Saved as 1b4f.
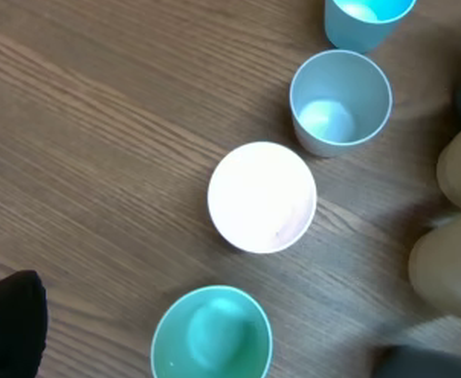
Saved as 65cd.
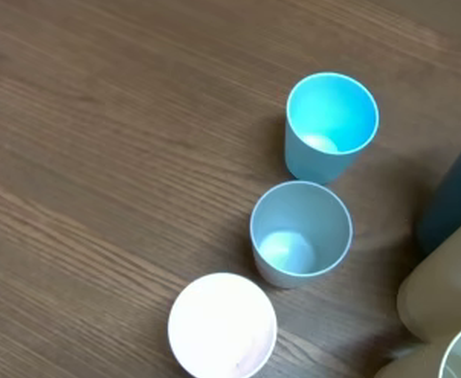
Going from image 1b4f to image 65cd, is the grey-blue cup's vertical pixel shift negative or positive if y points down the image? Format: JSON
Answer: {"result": "positive"}
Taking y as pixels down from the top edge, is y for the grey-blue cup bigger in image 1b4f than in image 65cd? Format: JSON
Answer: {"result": "no"}
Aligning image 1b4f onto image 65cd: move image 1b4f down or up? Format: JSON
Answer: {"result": "down"}
